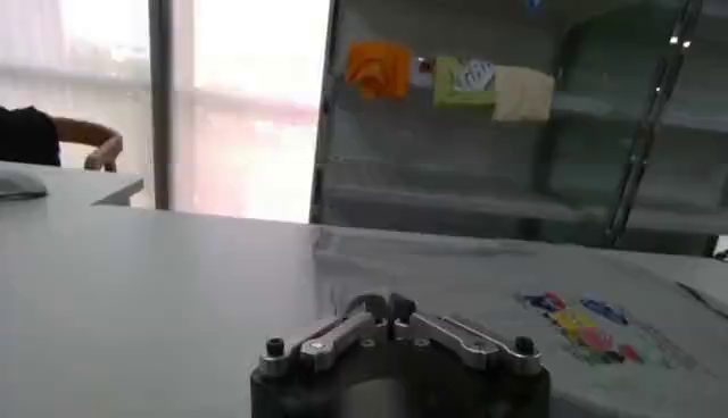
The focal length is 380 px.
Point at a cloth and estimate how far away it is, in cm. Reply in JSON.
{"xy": [378, 66], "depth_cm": 105.9}
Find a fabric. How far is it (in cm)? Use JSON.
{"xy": [29, 136], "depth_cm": 136.6}
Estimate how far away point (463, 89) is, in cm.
111.1
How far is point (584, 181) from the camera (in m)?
1.51
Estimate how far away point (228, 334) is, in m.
0.34
